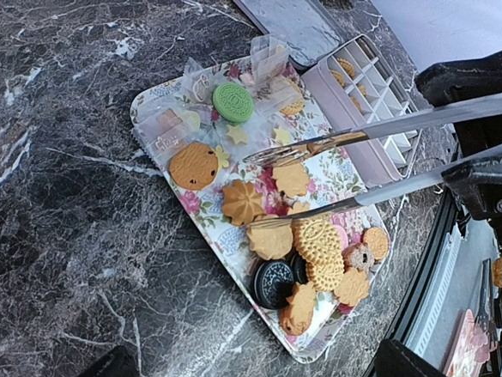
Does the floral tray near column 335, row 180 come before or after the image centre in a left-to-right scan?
after
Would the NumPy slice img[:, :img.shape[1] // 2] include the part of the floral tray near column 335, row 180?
no
